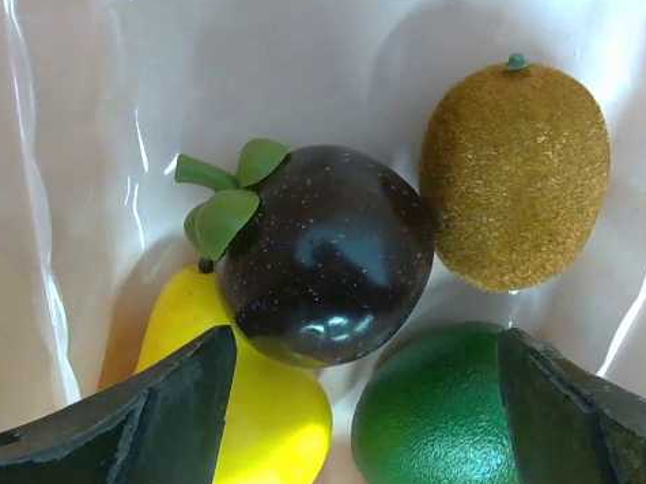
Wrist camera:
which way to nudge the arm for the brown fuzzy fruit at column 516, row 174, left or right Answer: right
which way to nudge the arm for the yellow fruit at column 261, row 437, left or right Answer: left
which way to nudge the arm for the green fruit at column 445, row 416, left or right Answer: right
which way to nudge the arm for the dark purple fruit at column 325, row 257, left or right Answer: left
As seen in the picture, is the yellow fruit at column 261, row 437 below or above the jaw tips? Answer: below
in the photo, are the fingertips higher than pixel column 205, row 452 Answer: yes
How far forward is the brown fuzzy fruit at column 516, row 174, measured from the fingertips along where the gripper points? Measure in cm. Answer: 3.5cm
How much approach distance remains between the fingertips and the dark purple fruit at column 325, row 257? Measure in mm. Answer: 9mm
